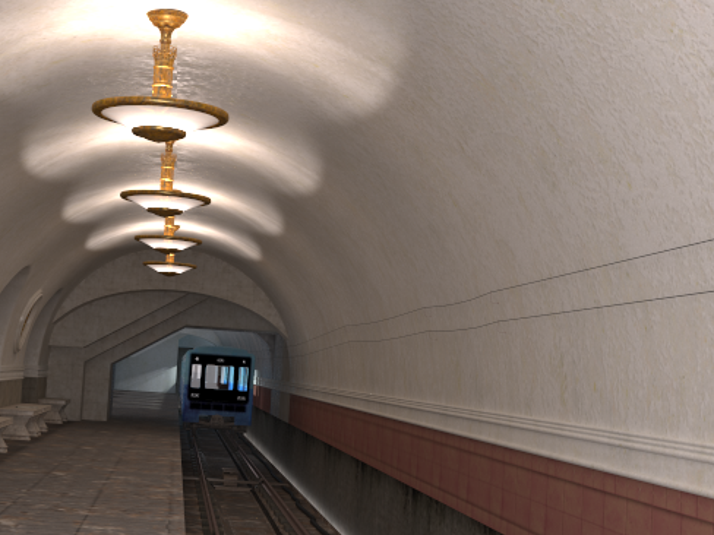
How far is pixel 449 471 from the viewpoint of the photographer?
12330 millimetres

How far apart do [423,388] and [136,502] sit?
3223mm

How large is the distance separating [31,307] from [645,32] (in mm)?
18315

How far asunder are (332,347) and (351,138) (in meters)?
10.1

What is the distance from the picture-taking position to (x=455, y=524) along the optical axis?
488 inches

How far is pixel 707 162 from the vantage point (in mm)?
6012

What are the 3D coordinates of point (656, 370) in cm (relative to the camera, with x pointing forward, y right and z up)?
(723, 160, -56)

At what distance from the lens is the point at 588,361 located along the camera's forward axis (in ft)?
27.4

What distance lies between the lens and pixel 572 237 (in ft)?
26.6

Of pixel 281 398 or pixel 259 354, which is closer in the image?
pixel 281 398

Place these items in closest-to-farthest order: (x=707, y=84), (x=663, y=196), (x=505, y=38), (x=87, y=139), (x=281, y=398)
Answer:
(x=707, y=84) → (x=663, y=196) → (x=505, y=38) → (x=87, y=139) → (x=281, y=398)

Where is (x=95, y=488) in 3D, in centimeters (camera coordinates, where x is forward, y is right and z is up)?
(1423, -290, -247)

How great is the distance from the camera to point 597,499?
8.15m

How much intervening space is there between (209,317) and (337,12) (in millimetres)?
22805

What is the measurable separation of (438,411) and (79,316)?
57.5 ft

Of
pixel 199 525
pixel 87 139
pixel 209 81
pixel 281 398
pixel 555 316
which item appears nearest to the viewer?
pixel 555 316

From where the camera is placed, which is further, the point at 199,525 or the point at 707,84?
the point at 199,525

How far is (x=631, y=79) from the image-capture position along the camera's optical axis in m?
6.28

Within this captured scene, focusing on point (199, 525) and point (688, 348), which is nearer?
point (688, 348)

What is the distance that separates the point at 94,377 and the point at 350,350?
12.8 m

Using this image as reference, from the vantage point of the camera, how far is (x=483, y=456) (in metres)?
11.1

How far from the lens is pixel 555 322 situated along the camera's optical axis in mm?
8950

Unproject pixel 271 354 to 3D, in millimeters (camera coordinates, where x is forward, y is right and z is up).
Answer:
(35188, -2330, -2366)
